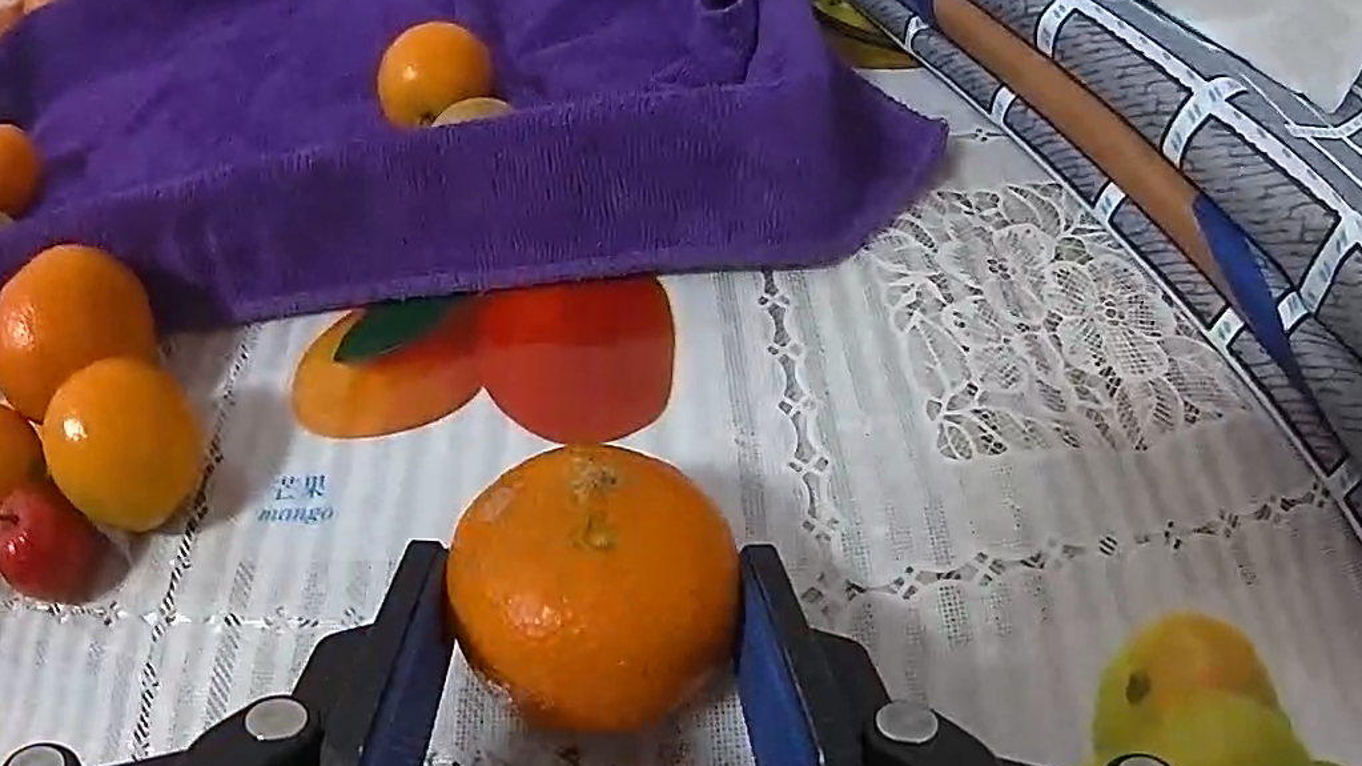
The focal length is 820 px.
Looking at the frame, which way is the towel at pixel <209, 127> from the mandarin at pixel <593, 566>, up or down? up
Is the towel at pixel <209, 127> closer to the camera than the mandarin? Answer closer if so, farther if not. farther
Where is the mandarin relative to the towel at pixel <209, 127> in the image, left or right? right
